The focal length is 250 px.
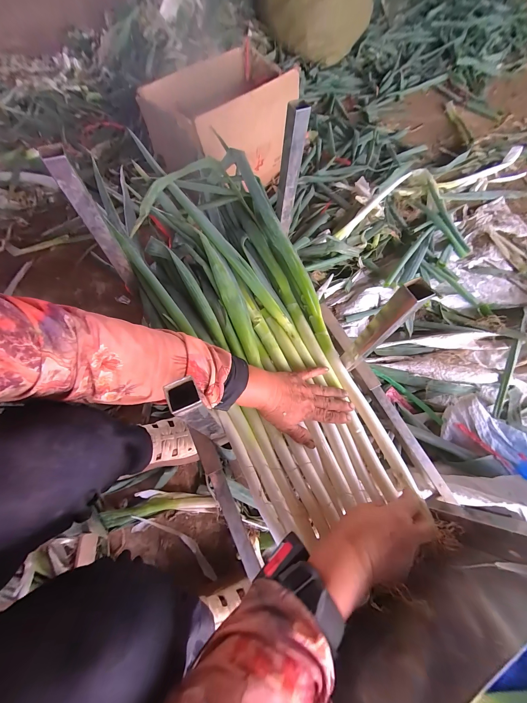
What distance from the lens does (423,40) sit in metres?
1.402

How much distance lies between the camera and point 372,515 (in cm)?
29.0

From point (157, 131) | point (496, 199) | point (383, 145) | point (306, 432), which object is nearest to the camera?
point (306, 432)

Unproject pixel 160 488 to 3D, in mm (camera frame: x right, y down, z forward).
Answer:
(-225, 299, 550)

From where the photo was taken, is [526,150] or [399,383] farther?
[526,150]

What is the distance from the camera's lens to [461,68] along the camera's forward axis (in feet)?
4.198

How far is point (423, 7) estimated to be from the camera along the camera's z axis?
57.01 inches

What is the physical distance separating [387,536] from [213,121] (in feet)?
3.416

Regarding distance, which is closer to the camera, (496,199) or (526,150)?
(496,199)

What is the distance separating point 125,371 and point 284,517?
0.279 m

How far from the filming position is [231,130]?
77.2cm

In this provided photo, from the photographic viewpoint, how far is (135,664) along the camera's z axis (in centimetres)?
16.0

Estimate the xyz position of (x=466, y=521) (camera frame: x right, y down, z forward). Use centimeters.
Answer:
(25.7, 21.5, 31.7)

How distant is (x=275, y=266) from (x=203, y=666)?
1.672 feet

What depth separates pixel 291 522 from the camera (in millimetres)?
336

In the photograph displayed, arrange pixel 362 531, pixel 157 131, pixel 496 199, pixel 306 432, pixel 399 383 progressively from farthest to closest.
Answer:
pixel 496 199 > pixel 157 131 > pixel 399 383 > pixel 306 432 > pixel 362 531

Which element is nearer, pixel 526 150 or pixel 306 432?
pixel 306 432

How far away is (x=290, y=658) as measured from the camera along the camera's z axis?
0.190m

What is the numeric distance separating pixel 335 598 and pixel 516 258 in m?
1.068

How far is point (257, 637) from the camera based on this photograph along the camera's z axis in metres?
0.202

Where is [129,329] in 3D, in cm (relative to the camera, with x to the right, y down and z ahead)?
(-13.2, -2.2, 24.6)

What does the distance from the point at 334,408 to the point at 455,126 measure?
1.511 m

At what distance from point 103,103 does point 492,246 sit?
1.659 m
